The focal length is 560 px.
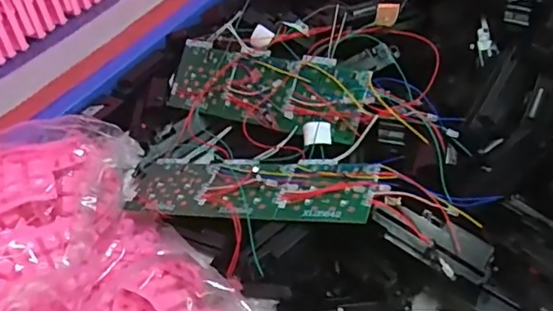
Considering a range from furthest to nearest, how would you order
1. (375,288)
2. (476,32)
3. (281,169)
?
1. (476,32)
2. (281,169)
3. (375,288)

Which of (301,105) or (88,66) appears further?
(88,66)

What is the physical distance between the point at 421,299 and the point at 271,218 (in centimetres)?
14.4

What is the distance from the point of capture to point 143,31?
692mm

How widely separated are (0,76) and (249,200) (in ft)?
1.33

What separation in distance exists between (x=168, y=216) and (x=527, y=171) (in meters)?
0.30

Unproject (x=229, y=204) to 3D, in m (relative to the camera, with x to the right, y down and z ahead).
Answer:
(-0.039, 0.040, 0.460)

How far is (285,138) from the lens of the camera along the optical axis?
0.51m

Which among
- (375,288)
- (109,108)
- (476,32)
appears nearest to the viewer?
(375,288)

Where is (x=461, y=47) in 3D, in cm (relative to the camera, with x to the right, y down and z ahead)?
(17.9, -10.5, 53.9)

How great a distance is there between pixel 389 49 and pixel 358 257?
7.99 inches

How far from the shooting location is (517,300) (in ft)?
1.33

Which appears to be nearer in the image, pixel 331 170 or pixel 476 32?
pixel 331 170

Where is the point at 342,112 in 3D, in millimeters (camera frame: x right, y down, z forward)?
(59, -38, 493)

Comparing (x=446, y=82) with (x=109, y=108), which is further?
(x=109, y=108)

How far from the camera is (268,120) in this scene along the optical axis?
1.720ft

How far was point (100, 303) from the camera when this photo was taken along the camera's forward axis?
408 millimetres

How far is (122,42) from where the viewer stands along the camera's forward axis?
67.6 centimetres

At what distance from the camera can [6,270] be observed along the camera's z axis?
13.58 inches

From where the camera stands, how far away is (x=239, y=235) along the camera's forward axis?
1.413ft

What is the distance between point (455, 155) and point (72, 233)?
304mm

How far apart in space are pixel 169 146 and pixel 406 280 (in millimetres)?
266

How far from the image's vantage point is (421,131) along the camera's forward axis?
0.45 metres
